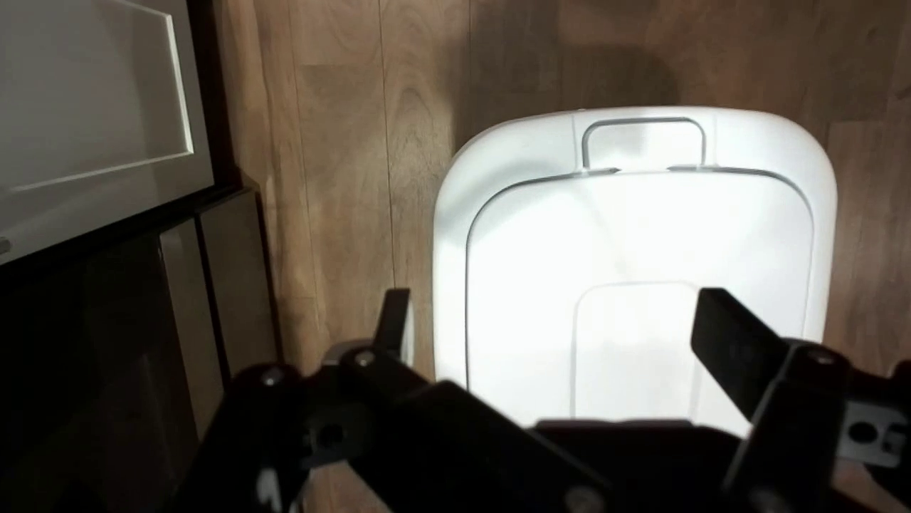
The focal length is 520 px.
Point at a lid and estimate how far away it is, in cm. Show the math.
Pixel: (540, 234)
Edges: (434, 258), (829, 277)
Size in the image = √((829 - 434)² + (277 - 258)²) = 395 px
Actual size ≈ 30.7 cm
Distance = focal length · actual size / size in the image = 520 · 30.7 / 395 = 40.4 cm
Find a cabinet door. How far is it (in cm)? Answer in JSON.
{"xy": [92, 107], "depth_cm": 54.6}
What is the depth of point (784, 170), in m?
0.381
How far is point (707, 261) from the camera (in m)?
0.395
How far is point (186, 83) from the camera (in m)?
0.744
